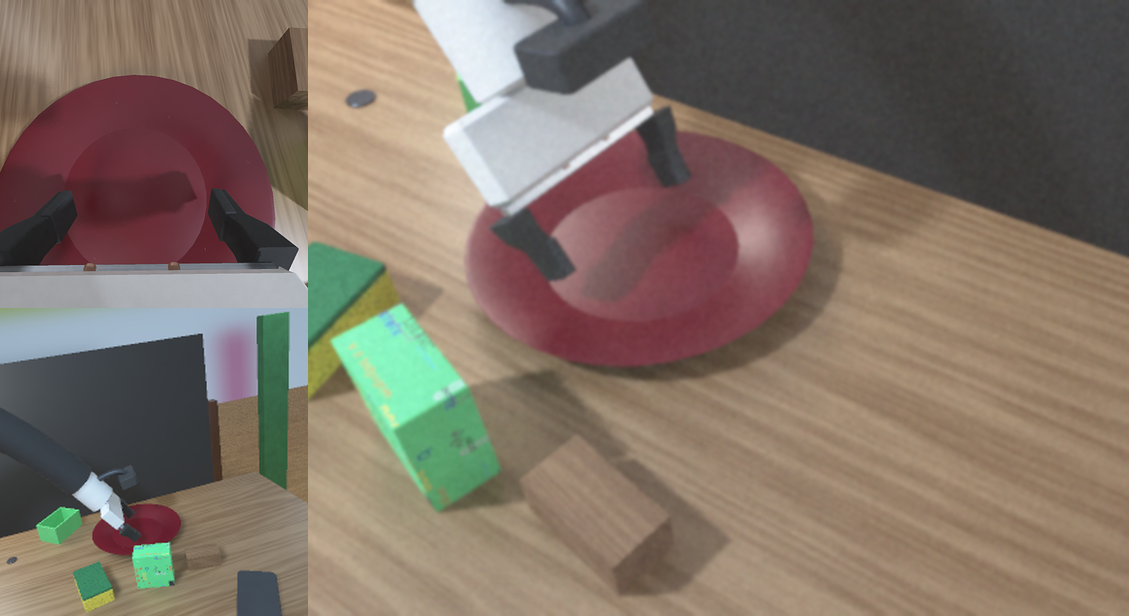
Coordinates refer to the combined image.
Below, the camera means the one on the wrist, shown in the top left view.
the camera and the spot at pixel column 198, row 58 more than 10 cm apart? Write 1 for yes and 0 for no. Answer: 1
Say the depth of the spot at pixel column 168, row 219. Answer: 13.4 cm
Looking at this photo, what's the depth of the block at column 289, row 70? Answer: 14.3 cm
What is the distance between the block at column 289, row 70 and the spot at pixel column 198, row 58, measured point to point? Answer: 8.6 cm
Can you tell how far the plate at column 135, row 173 is from the camera? Answer: 14.3 cm
So how far away from us is the spot at pixel column 223, row 42 in this picture? Answer: 18.1 cm
By how much does the camera's distance to the spot at pixel column 25, row 33 exceed its distance to the spot at pixel column 68, row 110? Answer: 4.1 cm
